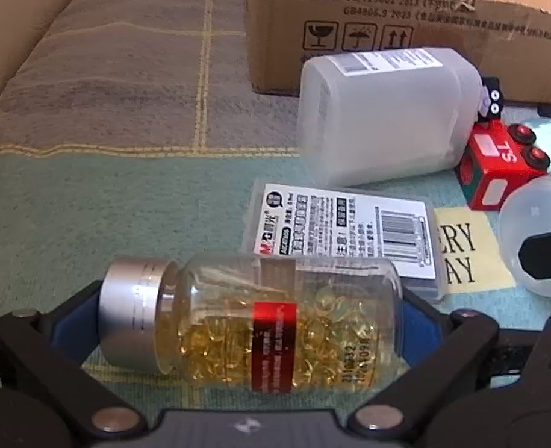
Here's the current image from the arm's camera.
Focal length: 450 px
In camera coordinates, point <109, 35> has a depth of 31.0 cm.
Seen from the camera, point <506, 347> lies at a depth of 8.8 cm.
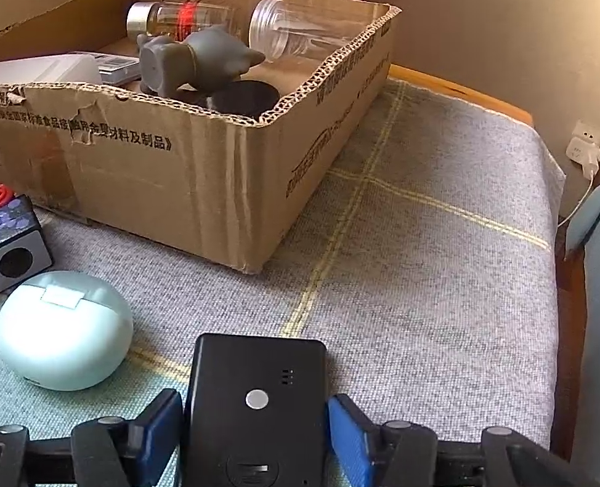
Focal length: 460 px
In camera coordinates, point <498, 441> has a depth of 8.3 cm.
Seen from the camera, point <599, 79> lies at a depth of 85.3 cm.
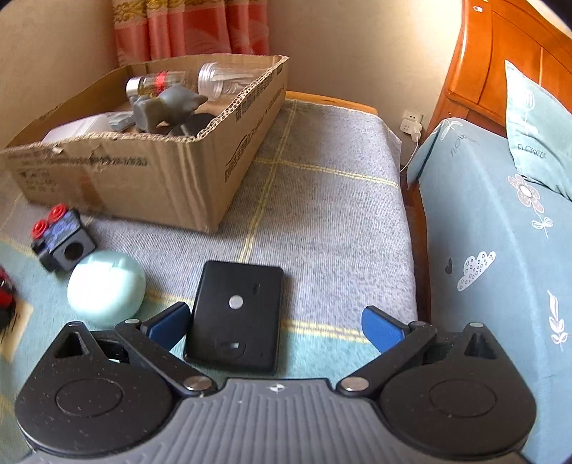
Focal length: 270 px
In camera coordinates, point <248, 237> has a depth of 18.6 cm.
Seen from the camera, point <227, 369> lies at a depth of 11.7 cm.
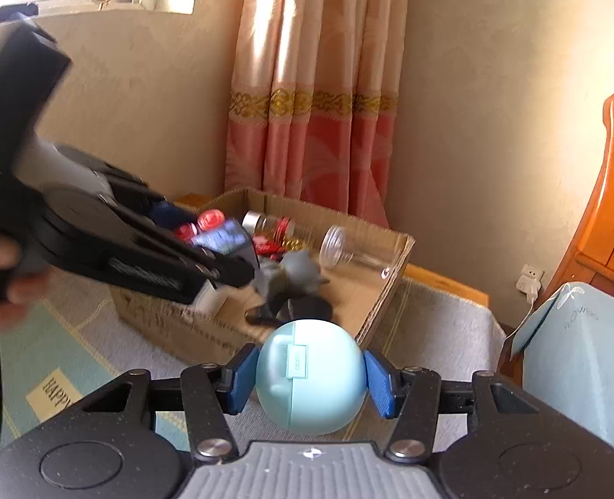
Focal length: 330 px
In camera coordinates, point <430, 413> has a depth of 6.5 cm.
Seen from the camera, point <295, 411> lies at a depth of 11.1 cm.
